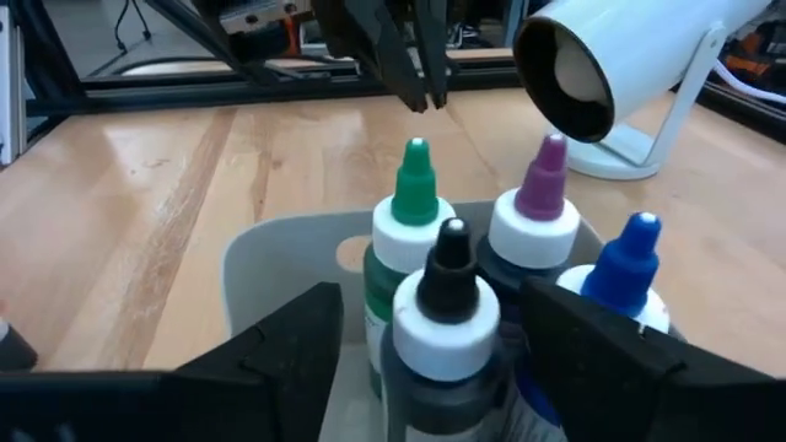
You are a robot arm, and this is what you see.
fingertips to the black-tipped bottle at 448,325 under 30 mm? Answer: yes
